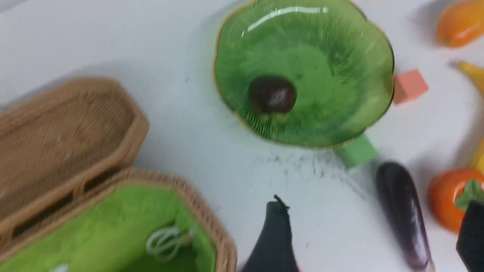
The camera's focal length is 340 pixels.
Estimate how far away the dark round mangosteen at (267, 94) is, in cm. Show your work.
Physical size ≈ 6.0 cm
Edges: (249, 94), (296, 94)
Size in pixels = 296 - 249 = 47 px
Distance from the camera = focal length * physical size / size in pixels = 340 * 6.0 / 47 = 43.4 cm
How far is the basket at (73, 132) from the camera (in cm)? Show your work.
Physical size ≈ 18.6 cm
Edges: (118, 83), (118, 243)
Size in pixels = 243 - 83 = 160 px
Distance from the camera = focal length * physical size / size in pixels = 340 * 18.6 / 160 = 39.5 cm
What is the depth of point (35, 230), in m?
0.31
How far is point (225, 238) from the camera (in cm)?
30.6
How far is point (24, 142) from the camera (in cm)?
41.0
